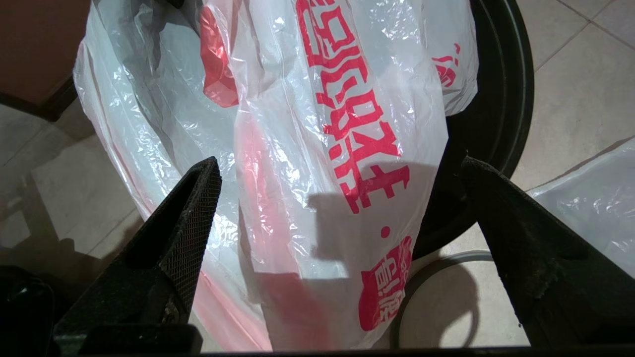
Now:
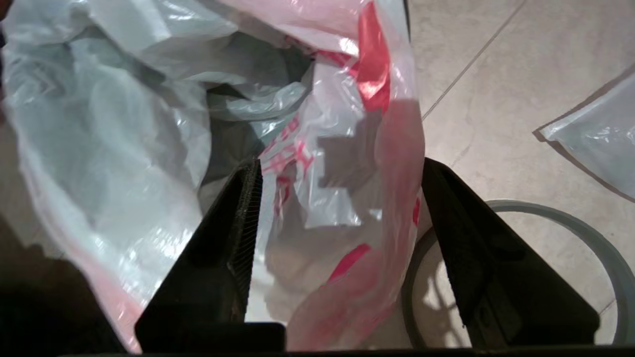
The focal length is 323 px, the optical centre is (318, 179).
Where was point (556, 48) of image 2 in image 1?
[541, 127]
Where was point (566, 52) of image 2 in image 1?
[549, 132]
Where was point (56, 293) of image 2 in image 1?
[76, 286]
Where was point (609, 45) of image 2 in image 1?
[584, 131]
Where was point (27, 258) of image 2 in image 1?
[59, 251]
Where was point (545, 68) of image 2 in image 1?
[531, 142]
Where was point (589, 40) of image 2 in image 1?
[568, 125]
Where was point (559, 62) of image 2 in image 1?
[543, 139]
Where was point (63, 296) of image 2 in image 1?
[82, 289]
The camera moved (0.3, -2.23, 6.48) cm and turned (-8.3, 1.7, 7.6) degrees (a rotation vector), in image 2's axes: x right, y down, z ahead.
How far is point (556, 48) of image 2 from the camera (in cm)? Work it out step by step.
In image 1: (541, 127)
Lens distortion: small
With the camera's turn undone = (541, 127) rotated by (8.3, -1.7, -7.6) degrees = (524, 50)
Parallax in x = 524 − 556 = -32 px
Pixels from centre = 524 − 318 = 206 px
Depth = (focal length × move right − pixels from centre × move ahead) / parallax = (323 × 0.3 − 206 × 6.48) / (-32) = (96.9 − 1334.88) / (-32) = -1237.98 / (-32) = 38.7 cm
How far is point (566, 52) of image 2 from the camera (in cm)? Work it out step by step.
In image 1: (549, 132)
Lens distortion: small
With the camera's turn undone = (549, 132) rotated by (8.3, -1.7, -7.6) degrees = (532, 54)
Parallax in x = 532 − 566 = -34 px
Pixels from centre = 532 − 318 = 214 px
Depth = (focal length × move right − pixels from centre × move ahead) / parallax = (323 × 0.3 − 214 × 6.48) / (-34) = (96.9 − 1386.72) / (-34) = -1289.82 / (-34) = 37.9 cm
